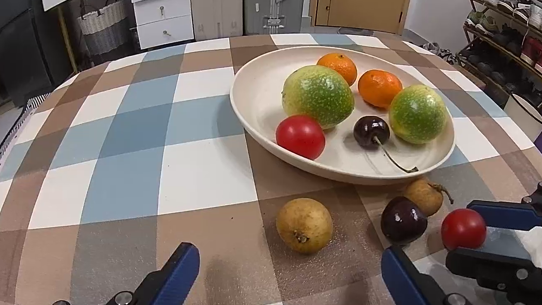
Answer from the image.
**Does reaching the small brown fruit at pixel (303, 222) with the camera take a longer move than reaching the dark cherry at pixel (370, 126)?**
No

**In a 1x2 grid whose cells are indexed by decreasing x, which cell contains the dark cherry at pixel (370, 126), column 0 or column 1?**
Column 0

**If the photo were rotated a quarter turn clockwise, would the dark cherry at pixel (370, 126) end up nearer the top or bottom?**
Bottom

